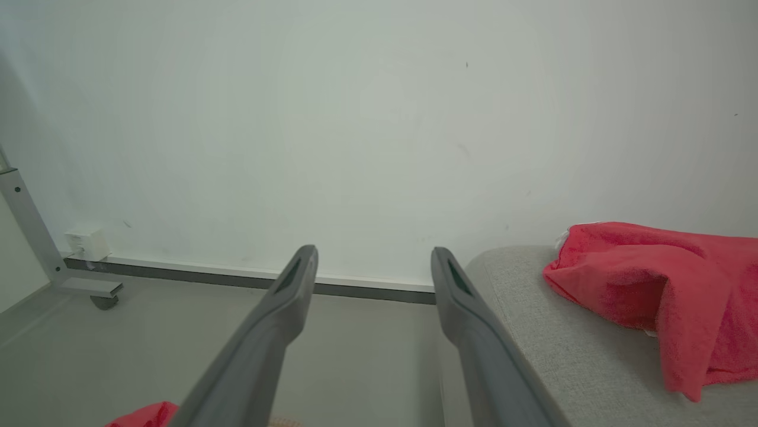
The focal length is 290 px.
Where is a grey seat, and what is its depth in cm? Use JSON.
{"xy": [593, 359], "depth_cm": 25.7}
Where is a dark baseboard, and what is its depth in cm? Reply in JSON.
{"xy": [411, 297], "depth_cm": 81.1}
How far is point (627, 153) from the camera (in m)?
0.58
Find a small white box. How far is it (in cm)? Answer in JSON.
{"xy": [85, 239], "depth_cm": 79.0}
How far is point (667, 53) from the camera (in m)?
0.49
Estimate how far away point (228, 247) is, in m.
0.80
